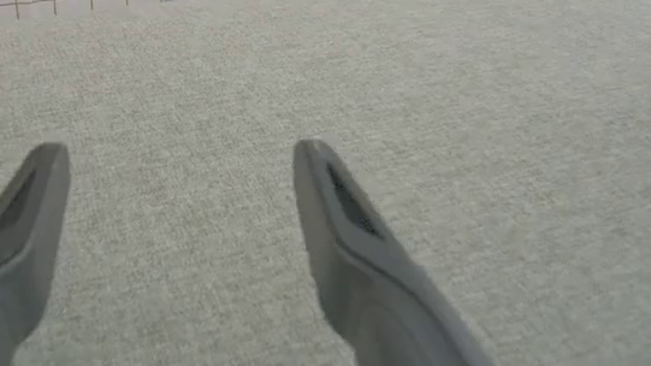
Operator: Of the point at <86, 51> and the point at <241, 306>, is the latter farther from the camera?
(1) No (2) Yes
Robot: (1) No
Operator: Which of these is closer to the viewer: the point at <532, 331> or the point at <117, 23>?
(1) the point at <532, 331> (2) the point at <117, 23>
Robot: (1) the point at <532, 331>
Operator: Along the viewing direction, how far away is the point at <158, 95>?
(1) 8.2 inches (2) 5.1 inches
Robot: (1) 8.2 inches
Operator: distance from the point at <532, 331> to the point at <86, 51>?
(1) 4.3 inches (2) 7.2 inches
Robot: (2) 7.2 inches
